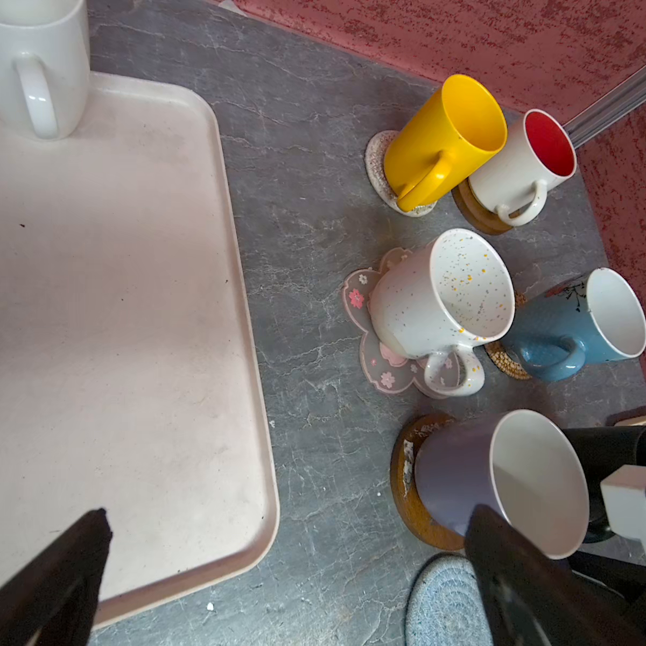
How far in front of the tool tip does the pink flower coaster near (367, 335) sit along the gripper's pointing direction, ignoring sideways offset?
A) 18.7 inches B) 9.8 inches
B)
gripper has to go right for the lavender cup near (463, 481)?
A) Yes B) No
A)
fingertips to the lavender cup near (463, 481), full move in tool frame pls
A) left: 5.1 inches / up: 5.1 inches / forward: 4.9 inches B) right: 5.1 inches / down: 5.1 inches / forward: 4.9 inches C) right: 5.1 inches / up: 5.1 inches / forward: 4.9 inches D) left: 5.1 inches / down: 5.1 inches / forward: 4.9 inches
B)
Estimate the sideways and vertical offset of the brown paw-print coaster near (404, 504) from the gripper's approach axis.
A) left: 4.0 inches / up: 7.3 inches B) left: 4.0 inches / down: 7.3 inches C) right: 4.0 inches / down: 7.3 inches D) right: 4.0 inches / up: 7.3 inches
C)
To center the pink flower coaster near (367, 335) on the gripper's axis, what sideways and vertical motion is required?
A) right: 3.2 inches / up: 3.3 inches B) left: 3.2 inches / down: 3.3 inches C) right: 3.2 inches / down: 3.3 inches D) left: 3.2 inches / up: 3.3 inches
C)
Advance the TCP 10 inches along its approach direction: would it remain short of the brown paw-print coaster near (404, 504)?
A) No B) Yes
A)
